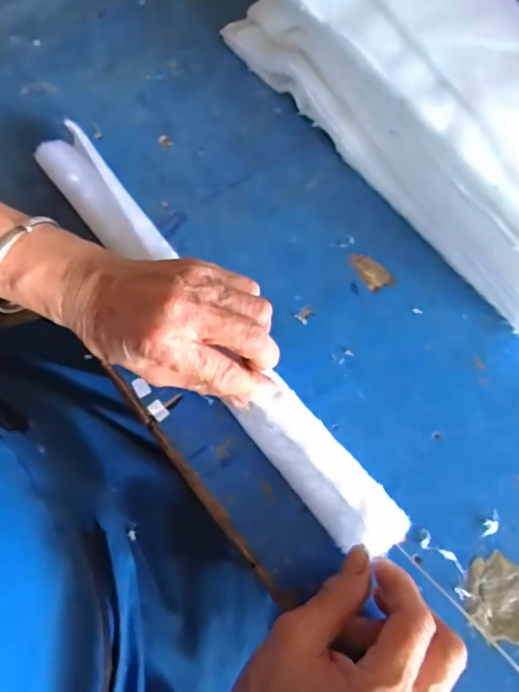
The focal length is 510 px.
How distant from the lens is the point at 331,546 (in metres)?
0.279

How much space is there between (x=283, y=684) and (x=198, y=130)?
1.173 ft

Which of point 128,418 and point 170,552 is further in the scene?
point 128,418

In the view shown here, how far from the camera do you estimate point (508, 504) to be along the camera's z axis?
29.2 centimetres

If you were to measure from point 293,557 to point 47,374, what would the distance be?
0.280 metres

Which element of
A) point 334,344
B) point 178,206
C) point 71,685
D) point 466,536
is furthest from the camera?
point 178,206

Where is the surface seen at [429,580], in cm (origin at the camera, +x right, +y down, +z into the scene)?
(9.2, 12.7, 27.6)

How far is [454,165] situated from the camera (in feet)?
0.974

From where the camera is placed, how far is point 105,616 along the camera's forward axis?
294mm

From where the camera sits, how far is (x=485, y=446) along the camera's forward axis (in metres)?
0.304

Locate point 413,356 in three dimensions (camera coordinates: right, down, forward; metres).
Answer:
(0.098, 0.007, 0.322)

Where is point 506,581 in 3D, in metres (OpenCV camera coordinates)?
(0.135, 0.128, 0.277)

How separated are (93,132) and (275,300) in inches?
7.80

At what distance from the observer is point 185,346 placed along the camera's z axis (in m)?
0.250

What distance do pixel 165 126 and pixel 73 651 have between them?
0.353 metres

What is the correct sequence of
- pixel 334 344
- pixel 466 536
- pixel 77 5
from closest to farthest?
pixel 466 536 → pixel 334 344 → pixel 77 5

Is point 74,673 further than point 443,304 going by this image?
No

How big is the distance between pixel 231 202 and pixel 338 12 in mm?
138

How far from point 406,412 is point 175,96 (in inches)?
11.83

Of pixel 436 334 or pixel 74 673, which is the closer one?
pixel 74 673

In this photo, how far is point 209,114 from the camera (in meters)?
0.396

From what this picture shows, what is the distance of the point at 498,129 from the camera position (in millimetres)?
297

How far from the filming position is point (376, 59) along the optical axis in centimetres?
31.4
